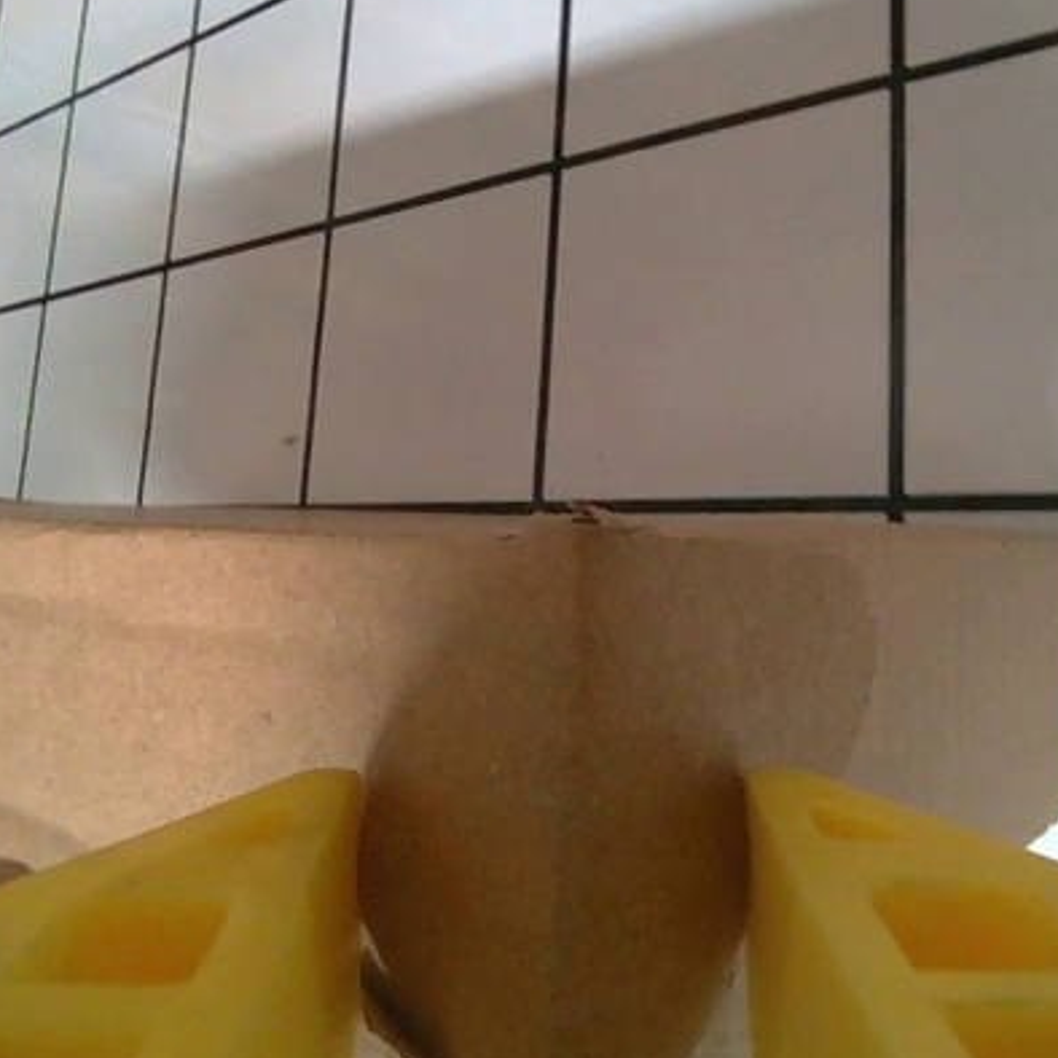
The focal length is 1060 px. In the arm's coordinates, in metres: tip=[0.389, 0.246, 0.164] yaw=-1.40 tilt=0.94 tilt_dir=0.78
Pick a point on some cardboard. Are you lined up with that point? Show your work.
Cardboard: pixel (6, 686)
Spot straight below the gripper: (551, 832)
Error right in the picture ≈ -0.077 m
Error up in the picture ≈ 0.015 m
Picture right, in the arm's axes = (cos(yaw), sin(yaw)) = (cos(-1.40), sin(-1.40)) = (0.170, -0.985)
Picture up, in the arm's axes = (-sin(yaw), cos(yaw)) = (0.985, 0.170)
Move = error right × picture right + error up × picture up = -0.077 × (0.170, -0.985) + 0.015 × (0.985, 0.170) = (0.002, 0.078) m
Goal = tip + move = (0.389, 0.246) + (0.002, 0.078) = (0.391, 0.324) m
Distance to move = √(0.002² + 0.078²) = 0.078 m
Lined up (within 0.02 m)? 0.078 ≥ 0.02, so no
